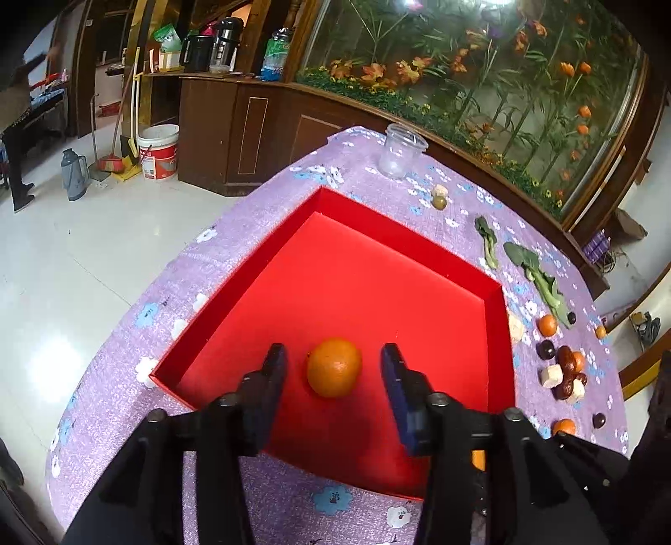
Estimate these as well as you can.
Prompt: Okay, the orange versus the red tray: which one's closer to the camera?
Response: the orange

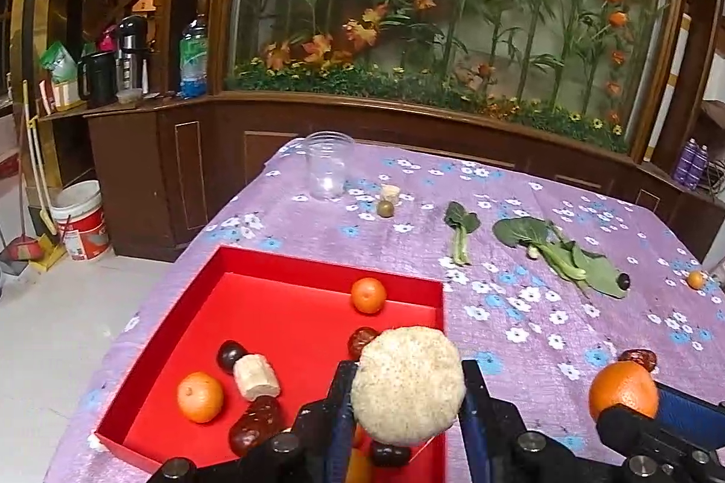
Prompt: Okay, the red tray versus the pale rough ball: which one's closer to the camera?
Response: the pale rough ball

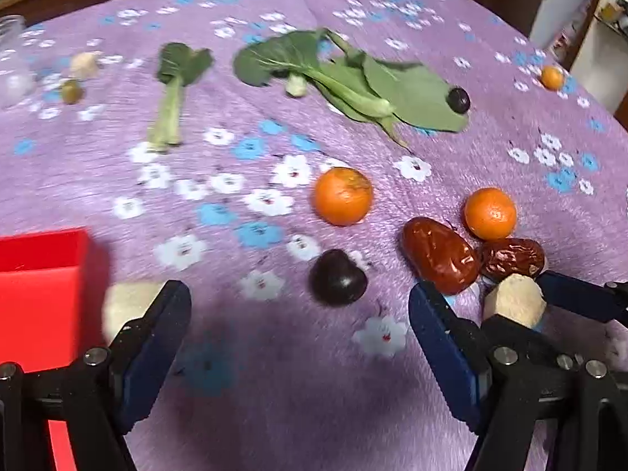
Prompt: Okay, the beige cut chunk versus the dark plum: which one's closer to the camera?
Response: the beige cut chunk

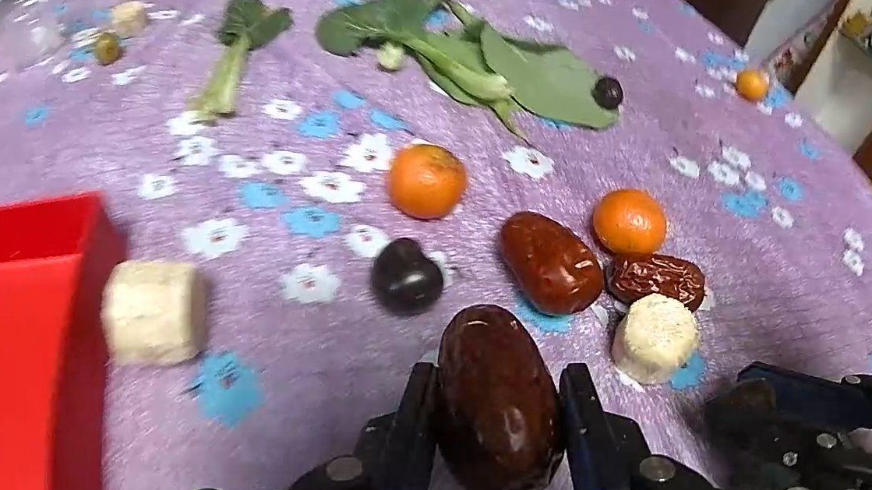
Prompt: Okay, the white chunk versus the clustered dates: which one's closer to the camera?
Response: the white chunk

